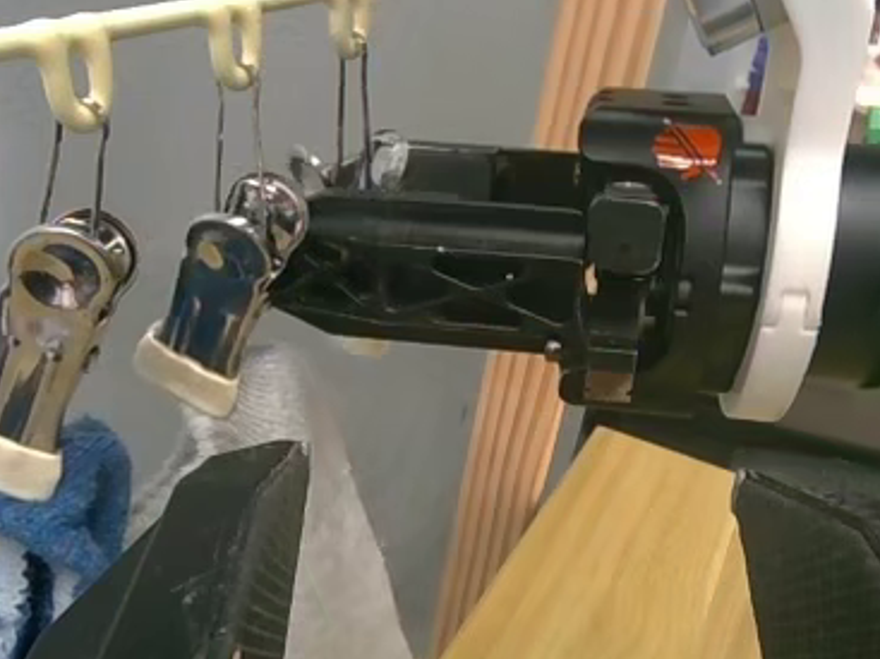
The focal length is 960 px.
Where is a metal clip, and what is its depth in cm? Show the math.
Location: (243, 245)
Opposite edges: (180, 269), (265, 304)
Size in the image = sqrt((265 - 180)^2 + (304 - 269)^2) = 92 px
Real size: about 1.4 cm
Depth = focal length * real size / size in the image = 960 * 1.4 / 92 = 14.6 cm
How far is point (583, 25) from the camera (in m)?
0.508
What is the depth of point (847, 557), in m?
0.081
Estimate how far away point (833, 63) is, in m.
0.144
